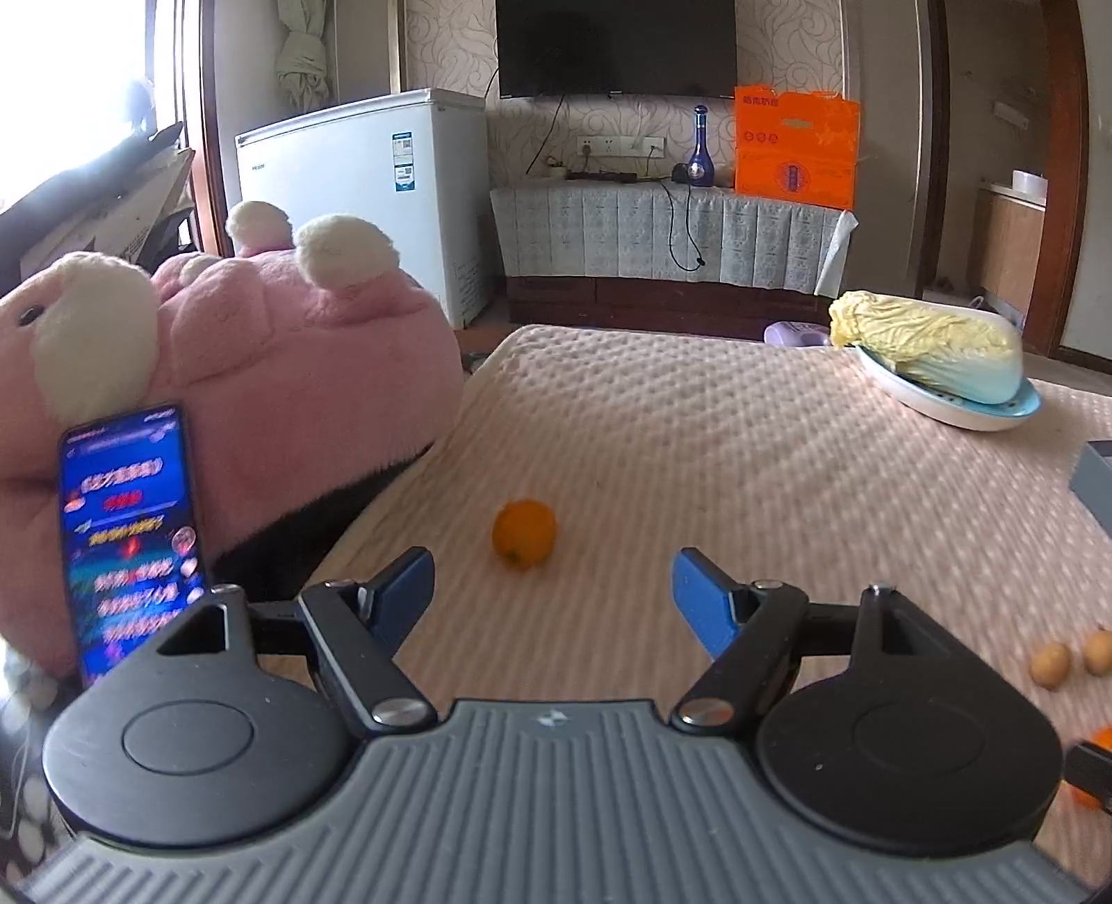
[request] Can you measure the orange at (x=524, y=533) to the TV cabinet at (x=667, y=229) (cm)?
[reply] Around 154.6 cm
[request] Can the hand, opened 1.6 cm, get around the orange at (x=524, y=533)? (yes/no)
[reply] No
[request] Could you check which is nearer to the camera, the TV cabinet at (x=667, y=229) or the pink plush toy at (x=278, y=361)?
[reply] The pink plush toy
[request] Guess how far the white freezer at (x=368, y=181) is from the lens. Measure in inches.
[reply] Around 56.7 in
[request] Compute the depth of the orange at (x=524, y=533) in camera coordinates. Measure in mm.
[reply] Around 237 mm
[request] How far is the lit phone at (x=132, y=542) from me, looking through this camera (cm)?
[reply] Around 16.4 cm
